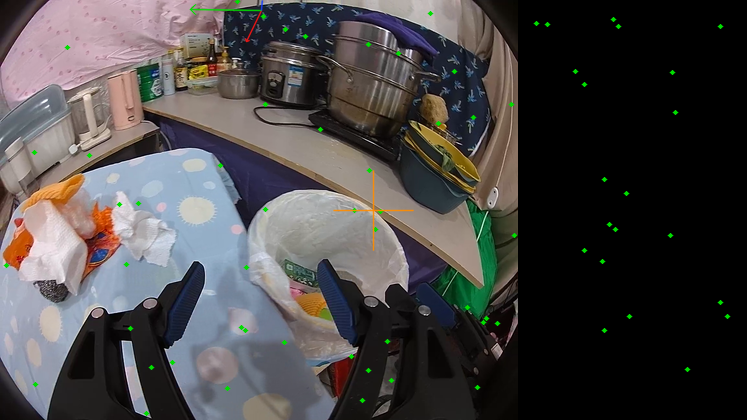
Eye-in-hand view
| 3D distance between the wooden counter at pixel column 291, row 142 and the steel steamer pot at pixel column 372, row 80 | 273 mm |
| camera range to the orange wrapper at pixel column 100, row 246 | 236 mm |
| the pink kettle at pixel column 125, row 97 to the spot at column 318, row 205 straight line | 779 mm |
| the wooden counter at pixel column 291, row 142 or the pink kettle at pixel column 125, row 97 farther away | The pink kettle |
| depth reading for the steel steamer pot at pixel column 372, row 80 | 356 mm |
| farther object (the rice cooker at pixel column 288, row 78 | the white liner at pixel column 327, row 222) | The rice cooker |
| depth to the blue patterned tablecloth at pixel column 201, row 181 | 380 mm |
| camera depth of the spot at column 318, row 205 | 368 mm |
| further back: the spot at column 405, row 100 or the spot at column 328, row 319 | The spot at column 405, row 100 |
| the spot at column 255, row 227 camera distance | 280 mm |
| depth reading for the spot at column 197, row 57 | 834 mm |
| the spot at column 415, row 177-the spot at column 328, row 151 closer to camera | The spot at column 415, row 177 |
